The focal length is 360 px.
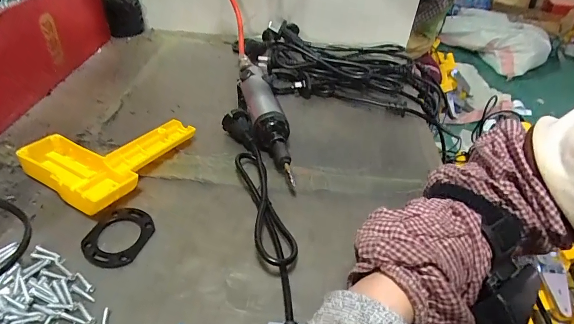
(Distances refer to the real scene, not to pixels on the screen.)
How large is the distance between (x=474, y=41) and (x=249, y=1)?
1904 millimetres

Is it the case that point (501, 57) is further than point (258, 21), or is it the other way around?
point (501, 57)

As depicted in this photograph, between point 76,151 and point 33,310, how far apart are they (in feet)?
0.535

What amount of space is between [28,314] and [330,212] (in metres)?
0.254

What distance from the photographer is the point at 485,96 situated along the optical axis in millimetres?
1902

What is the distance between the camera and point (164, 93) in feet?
1.625

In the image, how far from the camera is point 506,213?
27.8 cm

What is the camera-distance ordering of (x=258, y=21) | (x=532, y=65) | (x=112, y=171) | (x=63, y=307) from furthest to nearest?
(x=532, y=65) → (x=258, y=21) → (x=112, y=171) → (x=63, y=307)

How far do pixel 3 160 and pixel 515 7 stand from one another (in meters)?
2.785

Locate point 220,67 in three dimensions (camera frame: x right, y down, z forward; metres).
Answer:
(-0.108, -0.156, 0.596)

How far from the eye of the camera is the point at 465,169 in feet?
0.993

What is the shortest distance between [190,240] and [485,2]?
268.2 cm

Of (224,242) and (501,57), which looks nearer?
(224,242)

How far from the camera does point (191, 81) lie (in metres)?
0.543

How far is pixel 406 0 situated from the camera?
493 millimetres

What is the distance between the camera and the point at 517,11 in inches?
89.95

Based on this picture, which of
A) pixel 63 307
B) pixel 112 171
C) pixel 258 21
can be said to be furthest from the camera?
pixel 258 21

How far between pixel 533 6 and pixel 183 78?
8.663ft

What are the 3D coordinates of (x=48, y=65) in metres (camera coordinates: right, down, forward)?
(-0.315, -0.128, 0.484)

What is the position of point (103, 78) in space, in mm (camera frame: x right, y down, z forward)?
(-266, -121, 529)

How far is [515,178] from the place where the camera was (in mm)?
278

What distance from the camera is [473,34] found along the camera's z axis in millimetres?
2116

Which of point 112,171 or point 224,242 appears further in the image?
point 112,171
